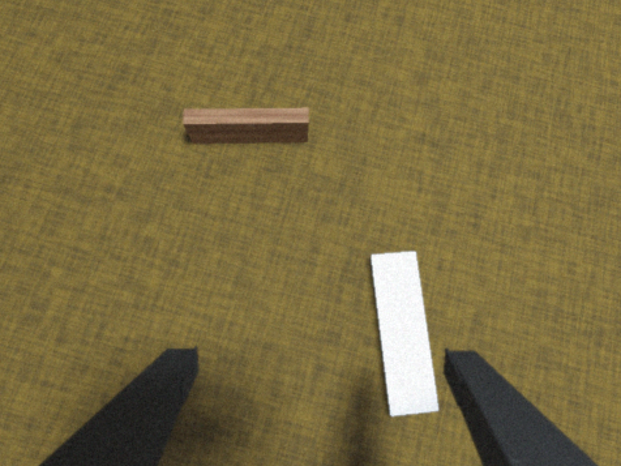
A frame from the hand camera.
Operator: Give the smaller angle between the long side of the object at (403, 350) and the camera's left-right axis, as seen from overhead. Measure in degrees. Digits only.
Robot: 85
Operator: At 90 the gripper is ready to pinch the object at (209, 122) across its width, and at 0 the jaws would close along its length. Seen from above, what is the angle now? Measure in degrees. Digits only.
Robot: 3
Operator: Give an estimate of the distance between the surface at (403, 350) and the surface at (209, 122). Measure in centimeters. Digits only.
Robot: 15
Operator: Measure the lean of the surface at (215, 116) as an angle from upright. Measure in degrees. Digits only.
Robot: 87
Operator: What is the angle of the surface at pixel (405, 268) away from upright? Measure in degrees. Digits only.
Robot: 90
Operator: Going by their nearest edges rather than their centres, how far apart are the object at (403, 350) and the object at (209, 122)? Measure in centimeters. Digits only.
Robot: 7
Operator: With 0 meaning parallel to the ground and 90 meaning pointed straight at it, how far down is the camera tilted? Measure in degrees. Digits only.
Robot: 76
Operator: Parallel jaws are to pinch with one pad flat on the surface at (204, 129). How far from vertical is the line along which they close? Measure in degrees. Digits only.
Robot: 89
